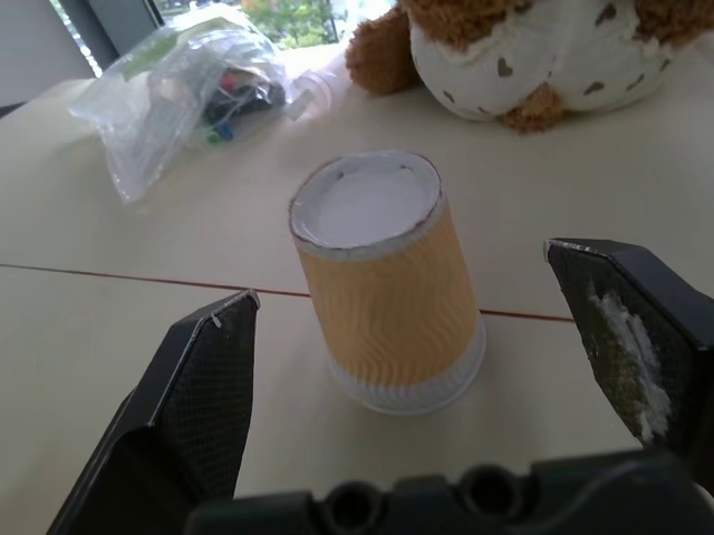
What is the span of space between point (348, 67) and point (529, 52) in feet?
0.548

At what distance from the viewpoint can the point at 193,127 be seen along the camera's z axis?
373mm

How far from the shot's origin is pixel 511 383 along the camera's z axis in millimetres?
169

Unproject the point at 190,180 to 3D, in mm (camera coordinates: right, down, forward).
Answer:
(-127, -69, 347)

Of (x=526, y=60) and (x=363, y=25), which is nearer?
(x=526, y=60)

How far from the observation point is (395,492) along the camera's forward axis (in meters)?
0.052

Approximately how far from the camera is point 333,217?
5.36 inches

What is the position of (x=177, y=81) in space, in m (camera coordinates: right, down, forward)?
(-0.149, -0.159, 0.375)

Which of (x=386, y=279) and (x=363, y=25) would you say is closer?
(x=386, y=279)

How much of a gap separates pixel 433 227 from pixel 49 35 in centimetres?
106.9

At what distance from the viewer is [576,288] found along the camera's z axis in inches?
3.46

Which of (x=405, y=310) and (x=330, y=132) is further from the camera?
(x=330, y=132)

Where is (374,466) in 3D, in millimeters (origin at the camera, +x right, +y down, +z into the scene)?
(9, 74, 163)

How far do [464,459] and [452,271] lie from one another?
0.224 ft

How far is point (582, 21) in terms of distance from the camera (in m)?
0.214

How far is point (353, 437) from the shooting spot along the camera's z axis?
0.173 meters

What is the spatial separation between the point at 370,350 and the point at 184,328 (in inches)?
3.29

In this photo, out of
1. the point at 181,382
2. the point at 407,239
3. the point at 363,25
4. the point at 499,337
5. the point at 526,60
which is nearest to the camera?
the point at 181,382

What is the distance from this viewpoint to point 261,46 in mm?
411

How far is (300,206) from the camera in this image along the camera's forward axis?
14.0 cm

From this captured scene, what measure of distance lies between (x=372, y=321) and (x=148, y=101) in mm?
348

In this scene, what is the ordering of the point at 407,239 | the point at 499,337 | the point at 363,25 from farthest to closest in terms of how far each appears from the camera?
the point at 363,25 > the point at 499,337 > the point at 407,239
